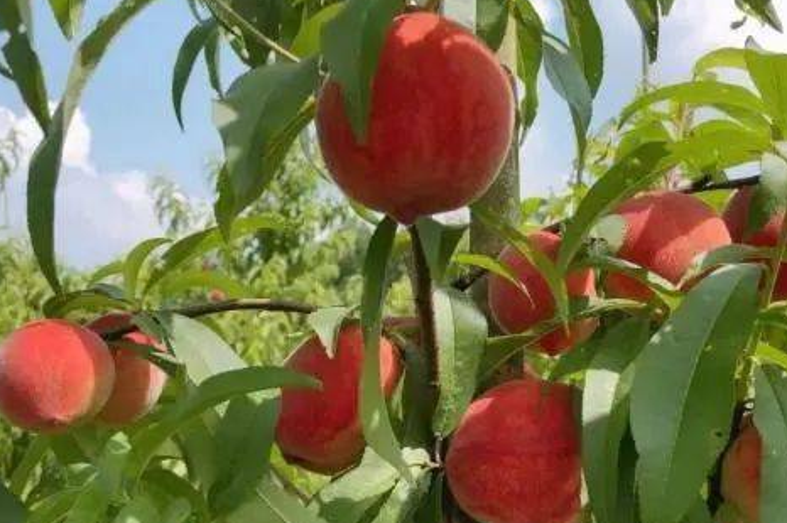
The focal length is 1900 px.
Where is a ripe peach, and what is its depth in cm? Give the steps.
Position in the image: (423, 122)
Edges: (367, 206), (477, 37)
Apparent span = sqrt((477 - 367)^2 + (206 - 37)^2) = 202 px
Real span ≈ 7.3 cm
Depth = focal length * real span / apparent span = 1900 * 7.3 / 202 = 68.7 cm
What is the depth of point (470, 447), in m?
0.793
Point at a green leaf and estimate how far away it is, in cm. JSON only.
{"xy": [688, 397], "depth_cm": 69.7}
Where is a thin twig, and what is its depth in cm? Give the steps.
Position in the image: (426, 309)
Edges: (414, 226), (434, 393)
Apparent span = sqrt((434 - 414)^2 + (393 - 226)^2) = 168 px
Real span ≈ 6.9 cm
Depth = focal length * real span / apparent span = 1900 * 6.9 / 168 = 78.0 cm
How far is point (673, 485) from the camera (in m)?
0.683
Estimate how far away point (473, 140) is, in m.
0.698
